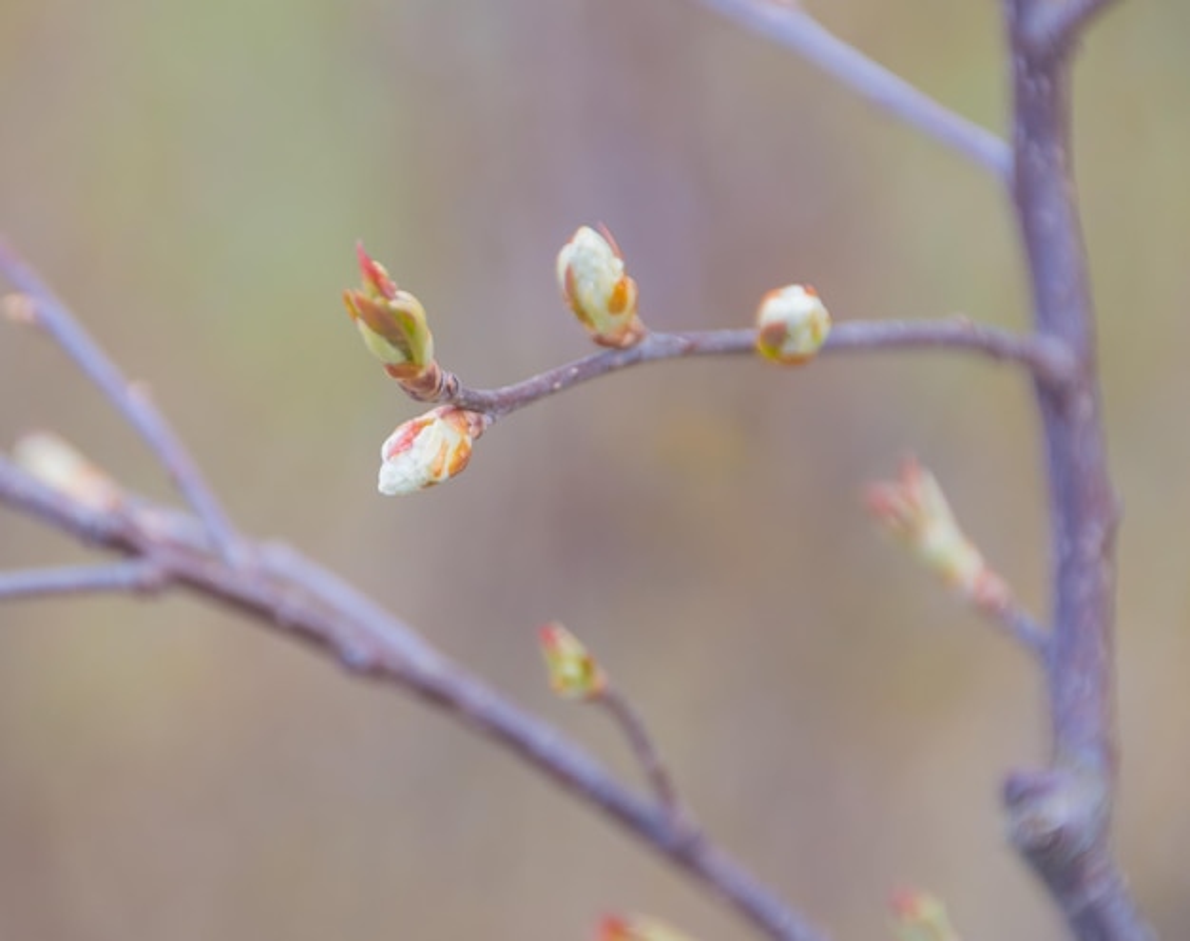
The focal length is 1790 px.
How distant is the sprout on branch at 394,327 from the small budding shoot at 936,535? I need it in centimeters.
7.3 centimetres

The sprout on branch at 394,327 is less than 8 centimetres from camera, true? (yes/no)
no

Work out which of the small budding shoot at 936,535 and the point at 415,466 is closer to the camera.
the point at 415,466

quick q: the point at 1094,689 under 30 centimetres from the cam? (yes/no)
yes

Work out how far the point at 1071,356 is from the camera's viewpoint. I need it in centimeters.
14.4 centimetres

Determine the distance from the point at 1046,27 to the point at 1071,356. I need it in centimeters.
2.6 centimetres

